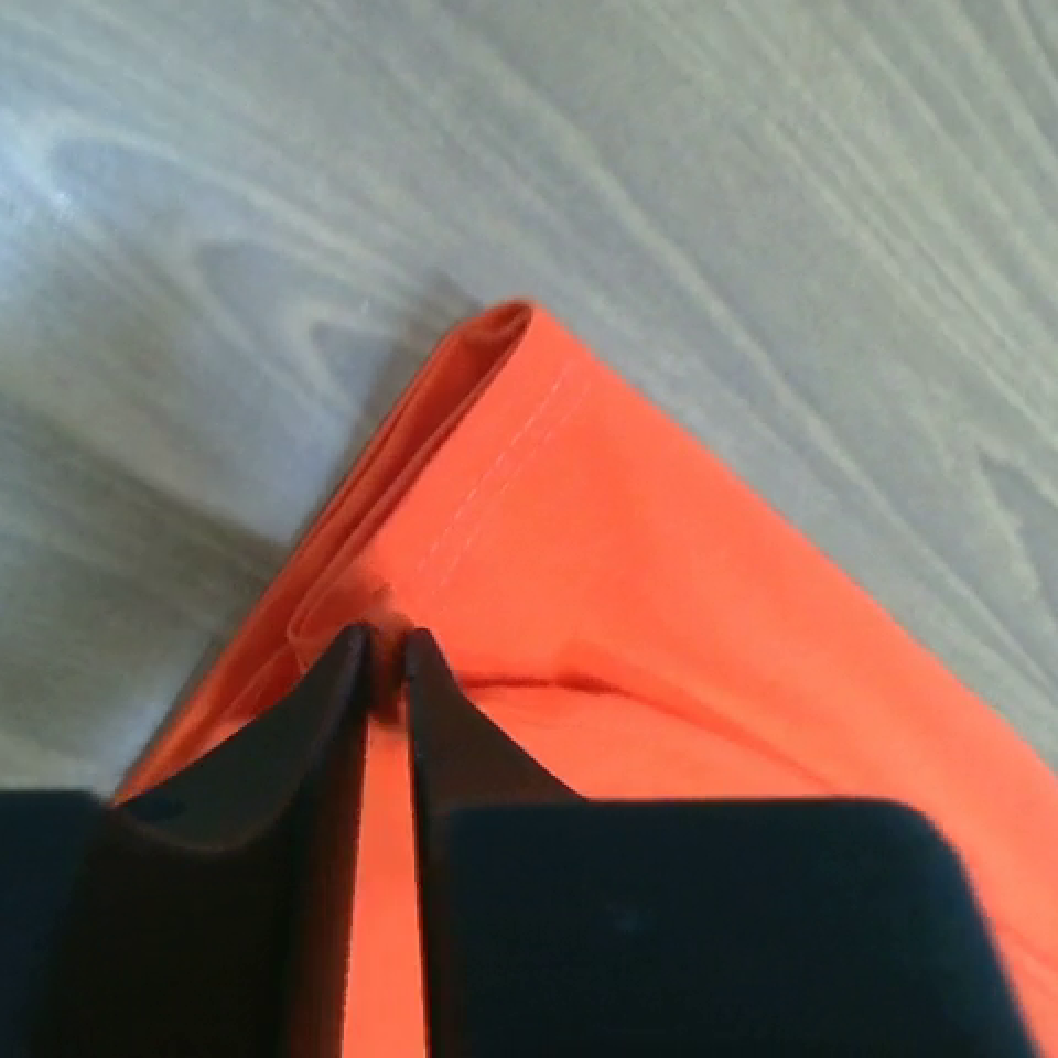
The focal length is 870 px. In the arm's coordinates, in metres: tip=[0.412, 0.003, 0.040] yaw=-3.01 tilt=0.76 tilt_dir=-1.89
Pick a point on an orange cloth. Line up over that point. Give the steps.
Orange cloth: pixel (622, 605)
Where the gripper would land: (366, 633)
Offset right in the picture ≈ 0.060 m
Offset up in the picture ≈ -0.003 m
Picture right, in the arm's axes = (cos(yaw), sin(yaw)) = (cos(-3.01), sin(-3.01)) = (-0.991, -0.131)
Picture up, in the arm's axes = (-sin(yaw), cos(yaw)) = (0.131, -0.991)
Move = offset right × picture right + offset up × picture up = 0.060 × (-0.991, -0.131) + (-0.003) × (0.131, -0.991) = (-0.060, -0.005) m
New position = tip + move = (0.412, 0.003) + (-0.060, -0.005) = (0.352, -0.002) m
Distance to move = √((-0.060)² + (-0.005)²) = 0.060 m
Lined up before the move (within 0.02 m)? 0.060 ≥ 0.02, so no
